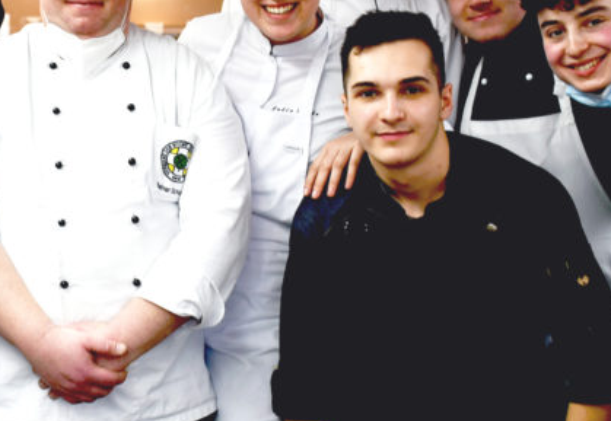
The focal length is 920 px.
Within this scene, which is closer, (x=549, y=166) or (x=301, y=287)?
(x=301, y=287)

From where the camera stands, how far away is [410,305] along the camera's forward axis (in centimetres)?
161

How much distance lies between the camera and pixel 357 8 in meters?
2.12

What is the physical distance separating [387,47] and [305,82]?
38 cm

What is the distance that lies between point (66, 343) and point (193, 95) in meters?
0.54

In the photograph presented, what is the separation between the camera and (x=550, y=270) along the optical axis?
5.34 ft

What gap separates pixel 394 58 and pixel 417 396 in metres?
0.57

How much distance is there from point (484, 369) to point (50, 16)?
1.00m

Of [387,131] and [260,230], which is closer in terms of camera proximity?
[387,131]

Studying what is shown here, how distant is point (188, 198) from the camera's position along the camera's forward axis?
5.52 feet

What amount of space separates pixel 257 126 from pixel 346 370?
0.57 m

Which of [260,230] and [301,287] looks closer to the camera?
[301,287]

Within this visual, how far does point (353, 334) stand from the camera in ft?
5.23

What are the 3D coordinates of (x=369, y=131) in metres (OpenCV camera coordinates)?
(0.10, -0.13, 1.60)

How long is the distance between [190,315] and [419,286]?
0.39 m

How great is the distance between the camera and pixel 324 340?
1.57 meters

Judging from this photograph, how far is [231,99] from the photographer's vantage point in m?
1.88

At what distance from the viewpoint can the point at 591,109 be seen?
1.81 meters

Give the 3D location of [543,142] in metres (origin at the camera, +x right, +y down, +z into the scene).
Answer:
(0.50, -0.15, 2.10)

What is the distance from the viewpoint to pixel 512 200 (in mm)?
1638

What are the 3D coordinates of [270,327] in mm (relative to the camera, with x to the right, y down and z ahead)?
(-73, 231, 1862)
